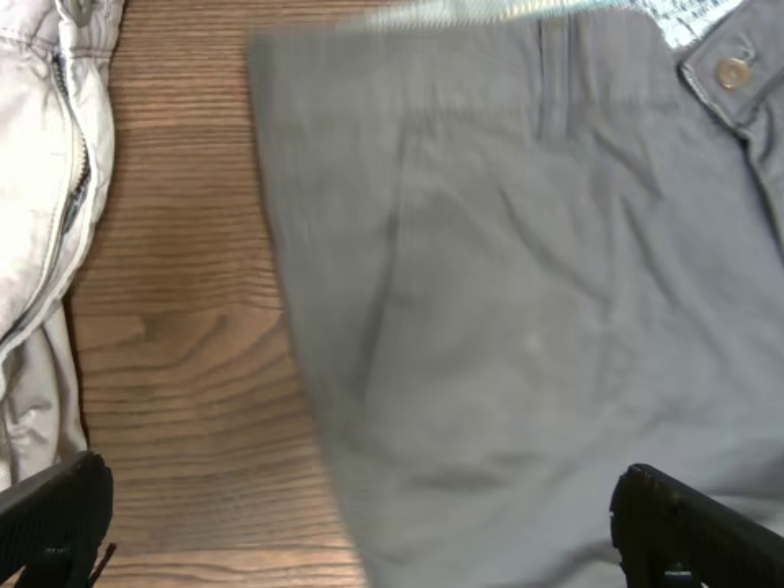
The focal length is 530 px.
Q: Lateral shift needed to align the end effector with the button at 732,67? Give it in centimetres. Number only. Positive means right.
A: 18.5
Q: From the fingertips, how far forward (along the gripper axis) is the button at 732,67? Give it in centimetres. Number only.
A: 21.8
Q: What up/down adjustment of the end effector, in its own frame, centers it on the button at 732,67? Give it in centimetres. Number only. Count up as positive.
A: 5.9
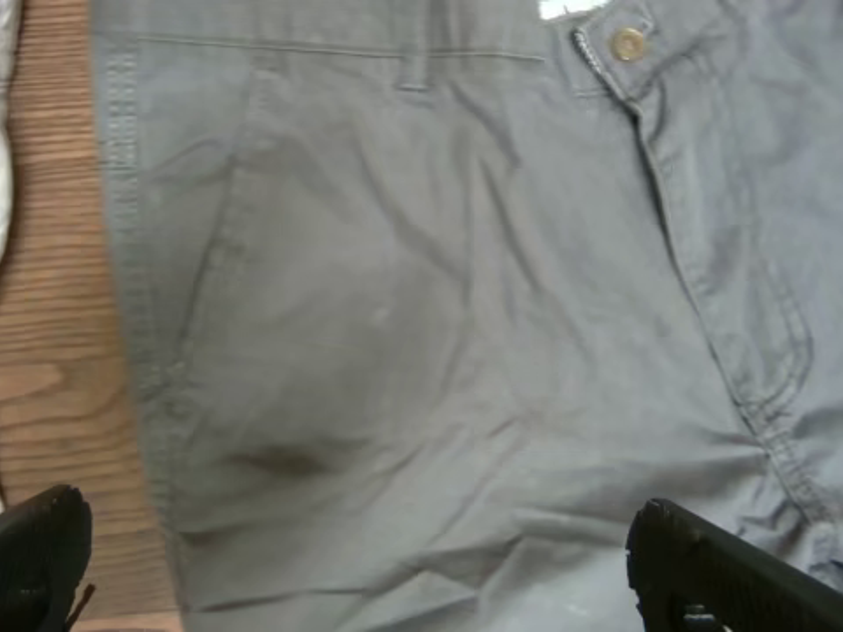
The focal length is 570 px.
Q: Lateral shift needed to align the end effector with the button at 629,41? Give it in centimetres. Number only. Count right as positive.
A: 12.4
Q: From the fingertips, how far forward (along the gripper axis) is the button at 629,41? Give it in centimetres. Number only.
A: 22.3
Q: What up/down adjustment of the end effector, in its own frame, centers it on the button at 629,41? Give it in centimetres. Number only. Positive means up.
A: 7.2
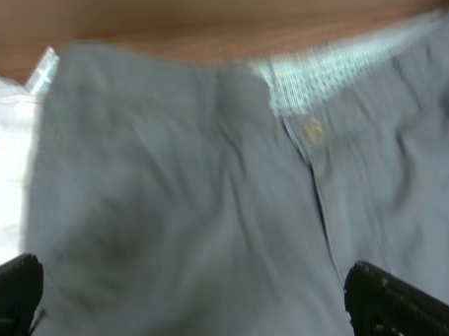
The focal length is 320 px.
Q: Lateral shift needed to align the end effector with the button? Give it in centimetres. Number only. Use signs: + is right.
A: 10.0
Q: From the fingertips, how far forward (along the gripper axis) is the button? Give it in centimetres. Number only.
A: 18.9
